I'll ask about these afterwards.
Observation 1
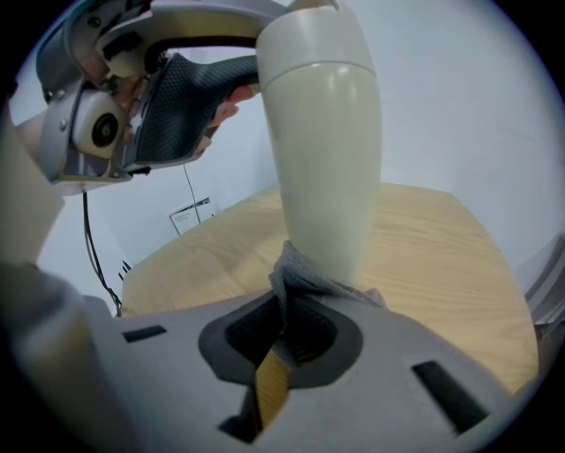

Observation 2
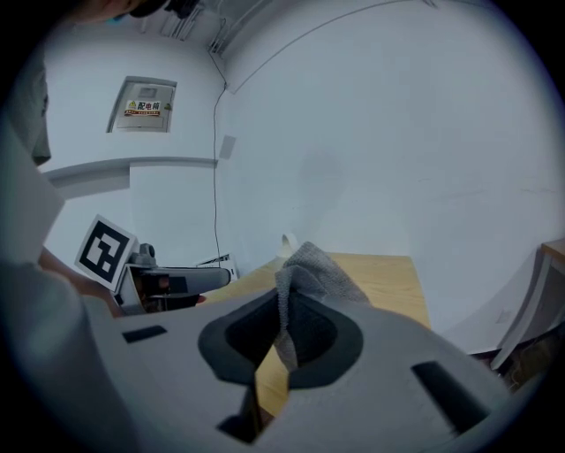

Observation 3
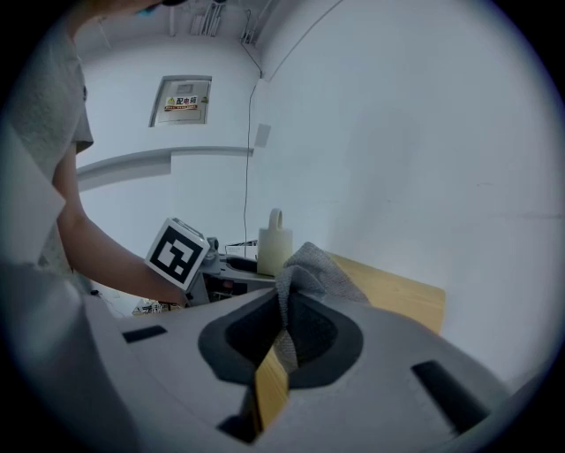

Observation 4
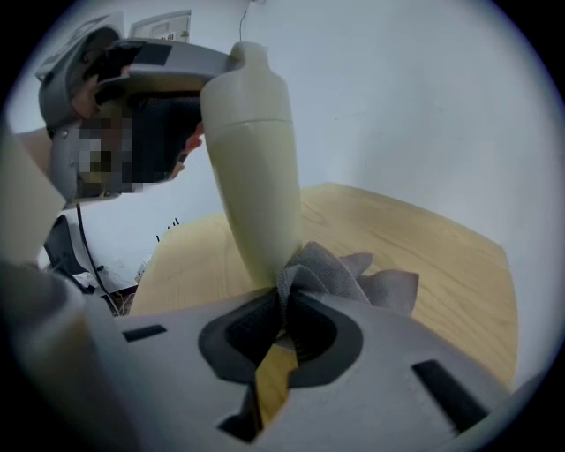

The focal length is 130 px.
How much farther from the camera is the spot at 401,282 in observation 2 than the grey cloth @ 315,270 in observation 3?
0.188 meters

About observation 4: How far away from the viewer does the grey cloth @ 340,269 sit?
0.107 meters

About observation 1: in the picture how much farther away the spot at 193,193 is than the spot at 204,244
0.569 meters

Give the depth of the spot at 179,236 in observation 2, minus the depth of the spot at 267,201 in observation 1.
0.464 meters

